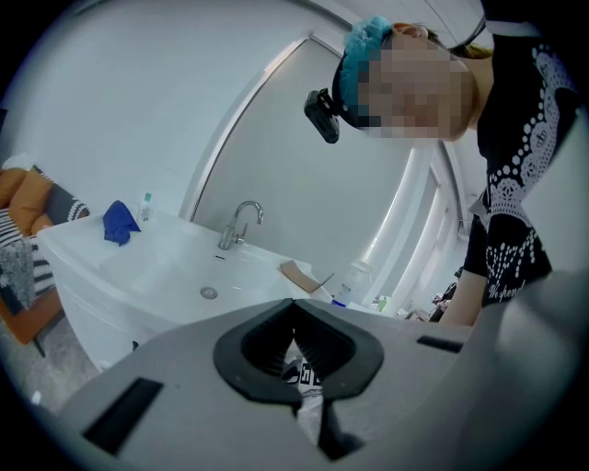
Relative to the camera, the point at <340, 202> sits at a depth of 1.07 meters.
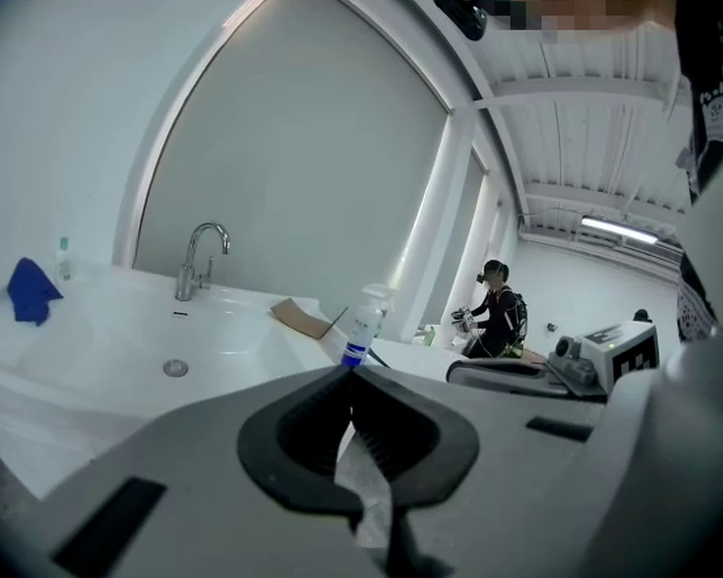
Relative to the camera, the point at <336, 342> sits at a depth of 0.64 meters.
